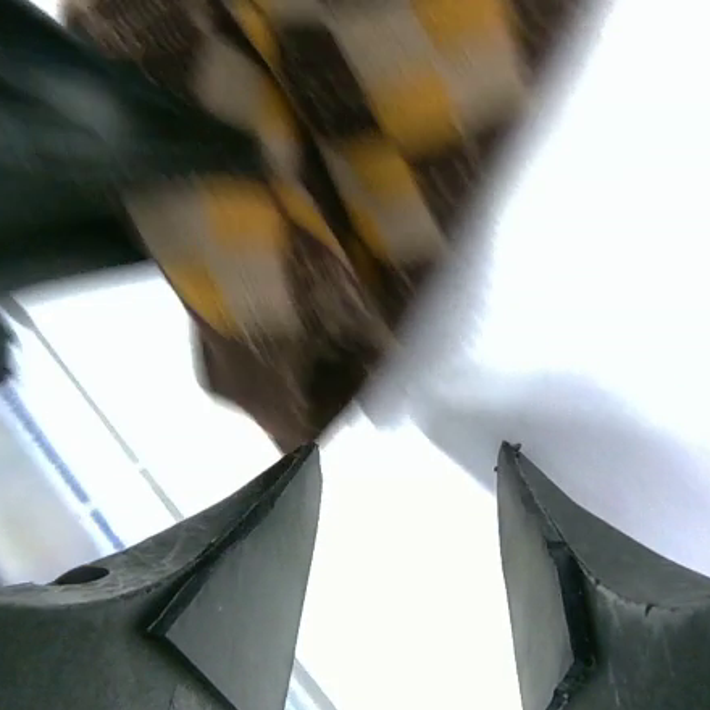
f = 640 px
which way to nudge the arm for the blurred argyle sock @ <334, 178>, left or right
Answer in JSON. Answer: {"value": "left"}
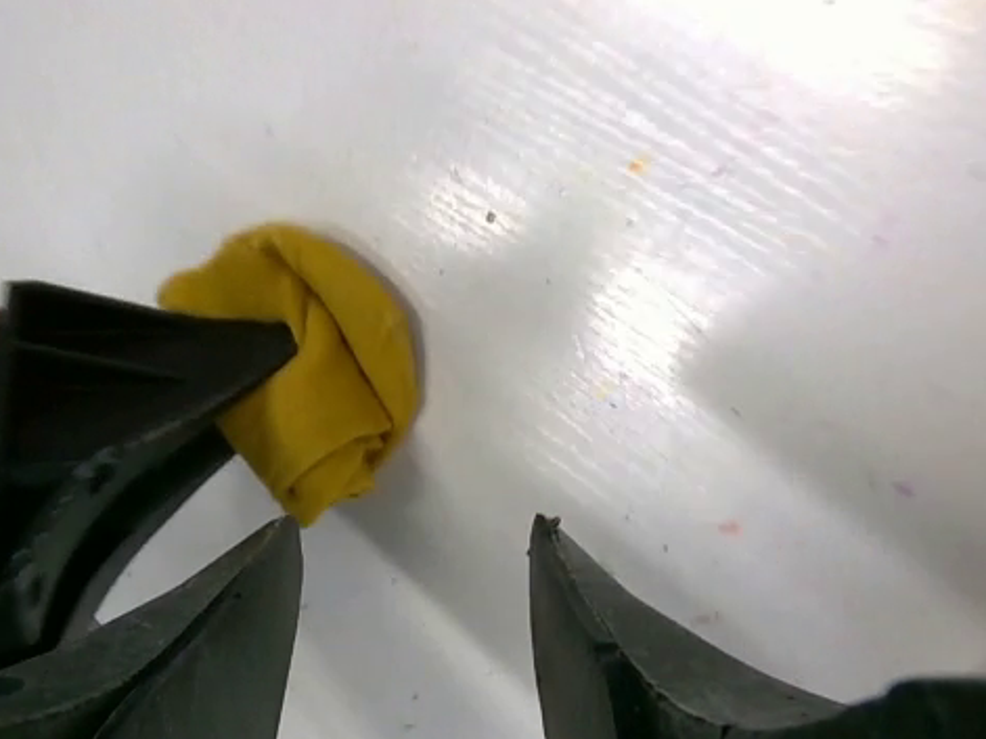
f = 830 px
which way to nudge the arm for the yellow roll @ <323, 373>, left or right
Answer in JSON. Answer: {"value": "left"}
